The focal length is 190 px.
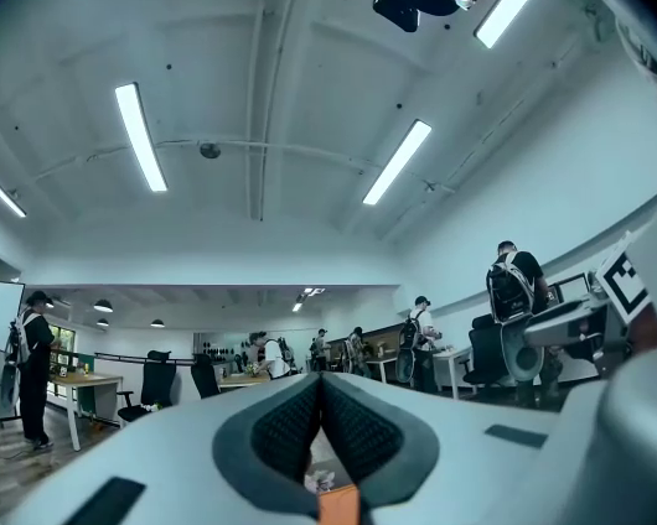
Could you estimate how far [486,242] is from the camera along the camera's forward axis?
2.234 m

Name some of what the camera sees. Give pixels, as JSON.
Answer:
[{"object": "box", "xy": [339, 518]}]

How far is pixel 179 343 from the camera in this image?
142.54 inches

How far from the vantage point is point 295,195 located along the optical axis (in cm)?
302.6

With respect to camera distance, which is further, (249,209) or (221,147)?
(249,209)

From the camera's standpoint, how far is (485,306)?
228.2 cm

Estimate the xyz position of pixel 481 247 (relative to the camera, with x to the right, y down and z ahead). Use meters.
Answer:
(2.202, -0.268, 2.306)

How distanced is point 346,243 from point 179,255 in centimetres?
292.5

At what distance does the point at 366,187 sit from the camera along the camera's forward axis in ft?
9.743

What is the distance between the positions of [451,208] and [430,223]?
1.593 feet

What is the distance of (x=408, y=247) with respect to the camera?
3.686m

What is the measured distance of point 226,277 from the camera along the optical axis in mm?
2578

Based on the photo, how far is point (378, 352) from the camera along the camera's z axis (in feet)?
14.544

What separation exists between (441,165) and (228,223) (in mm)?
3584

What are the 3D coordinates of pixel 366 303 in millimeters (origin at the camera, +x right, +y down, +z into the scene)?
(1069, 1157, 5116)

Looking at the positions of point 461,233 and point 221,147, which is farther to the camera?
point 461,233

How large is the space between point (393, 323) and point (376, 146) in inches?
137.78
